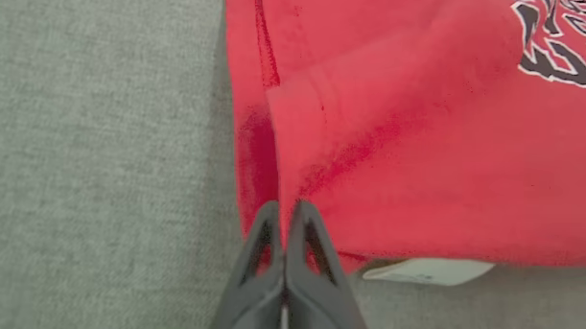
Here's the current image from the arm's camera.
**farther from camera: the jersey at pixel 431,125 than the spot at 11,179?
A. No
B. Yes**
B.

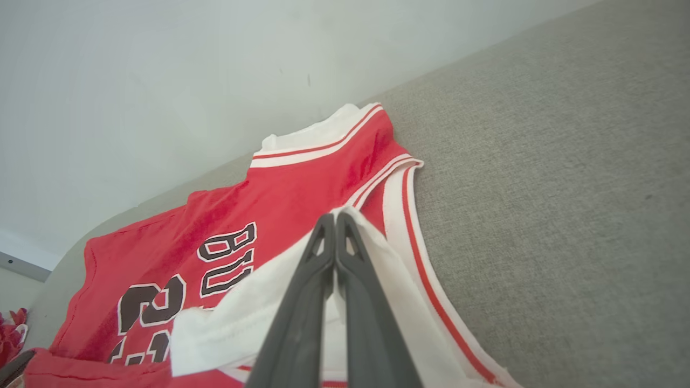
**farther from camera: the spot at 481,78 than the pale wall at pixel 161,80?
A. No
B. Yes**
A.

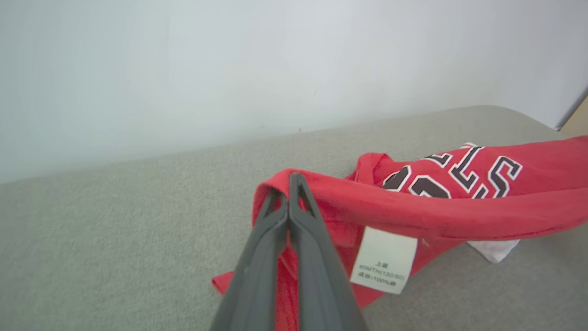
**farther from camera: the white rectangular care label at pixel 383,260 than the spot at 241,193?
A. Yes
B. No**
B.

